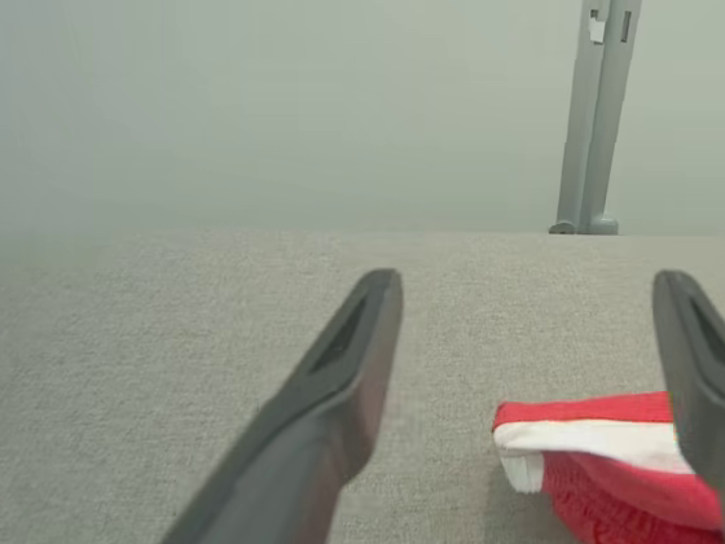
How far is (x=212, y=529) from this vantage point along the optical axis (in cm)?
6.8

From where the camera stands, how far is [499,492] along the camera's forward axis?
0.262 metres

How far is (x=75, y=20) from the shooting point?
0.724m

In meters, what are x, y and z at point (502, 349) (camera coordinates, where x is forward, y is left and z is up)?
(0.344, -0.077, -0.043)

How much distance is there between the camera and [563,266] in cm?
42.8

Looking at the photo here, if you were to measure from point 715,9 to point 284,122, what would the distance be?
0.516 m

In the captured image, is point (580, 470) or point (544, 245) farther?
point (544, 245)

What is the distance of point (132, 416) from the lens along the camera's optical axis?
321 mm

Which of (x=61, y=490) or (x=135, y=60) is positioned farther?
(x=135, y=60)

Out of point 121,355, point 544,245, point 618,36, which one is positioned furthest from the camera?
point 618,36

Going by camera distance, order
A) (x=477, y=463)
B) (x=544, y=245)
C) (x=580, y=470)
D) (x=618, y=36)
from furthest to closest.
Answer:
(x=618, y=36)
(x=544, y=245)
(x=477, y=463)
(x=580, y=470)

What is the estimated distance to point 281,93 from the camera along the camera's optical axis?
744mm

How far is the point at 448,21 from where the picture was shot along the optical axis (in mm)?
687

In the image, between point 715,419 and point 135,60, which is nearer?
point 715,419

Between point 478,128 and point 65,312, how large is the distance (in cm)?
49.3

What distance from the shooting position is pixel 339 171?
2.573 ft

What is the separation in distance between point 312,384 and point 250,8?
68.9 centimetres

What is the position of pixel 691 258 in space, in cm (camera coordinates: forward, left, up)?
(43.4, -24.3, 1.0)

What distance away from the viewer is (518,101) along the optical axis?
72.3 cm

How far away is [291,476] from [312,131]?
0.715 m

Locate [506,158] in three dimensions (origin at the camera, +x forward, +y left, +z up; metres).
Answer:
(0.758, -0.175, 0.139)

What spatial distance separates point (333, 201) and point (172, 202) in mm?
187

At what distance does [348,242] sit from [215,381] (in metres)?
0.166
